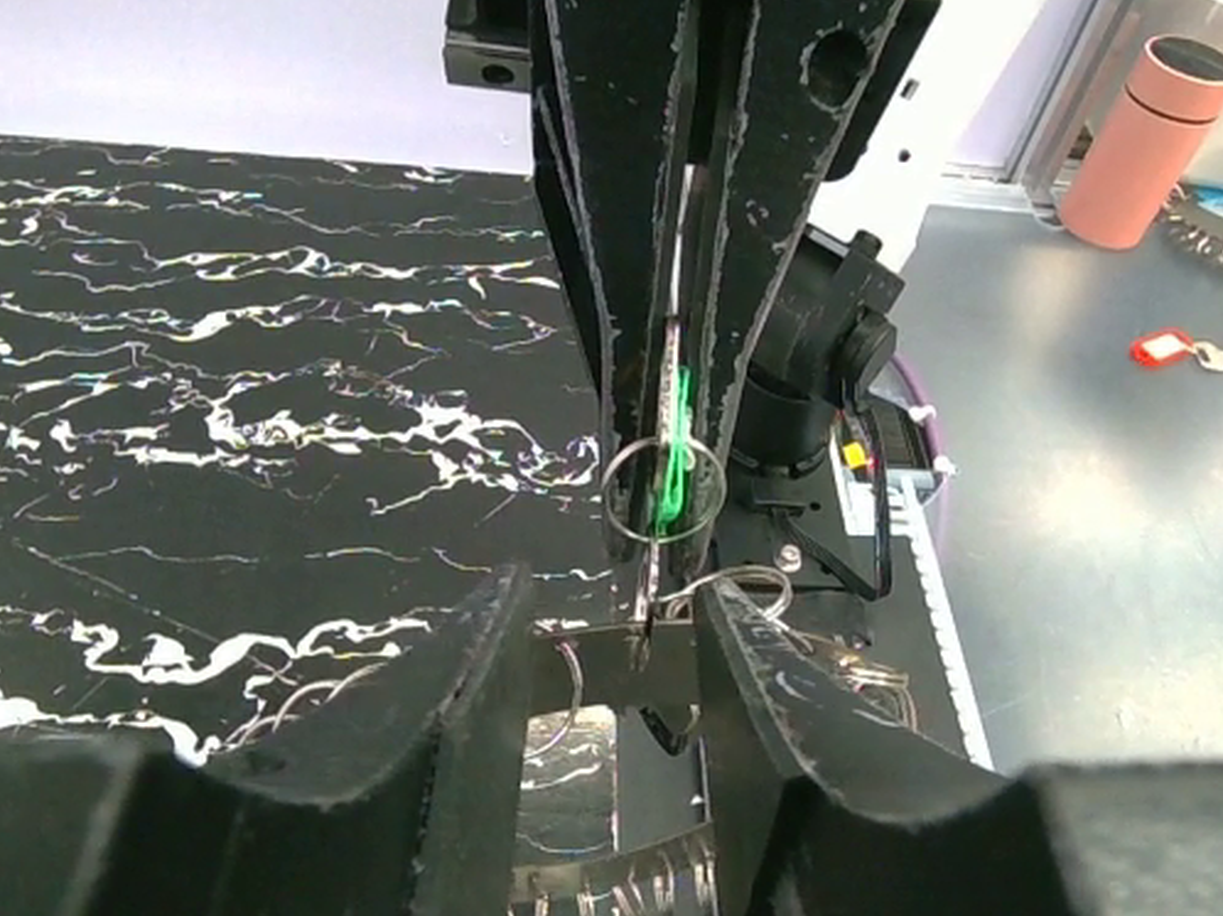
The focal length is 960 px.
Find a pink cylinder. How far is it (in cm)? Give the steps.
Location: (1145, 138)
Endpoints: (1105, 120), (1187, 166)
Apparent size = √((1187 − 1105)² + (166 − 120)²) = 94 px
Physical size ≈ 6.4 cm
Distance = focal length × physical size / apparent size = 960 × 6.4 / 94 = 65.4 cm
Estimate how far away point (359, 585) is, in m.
0.456
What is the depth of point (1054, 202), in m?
0.741
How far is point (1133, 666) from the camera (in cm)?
47.8
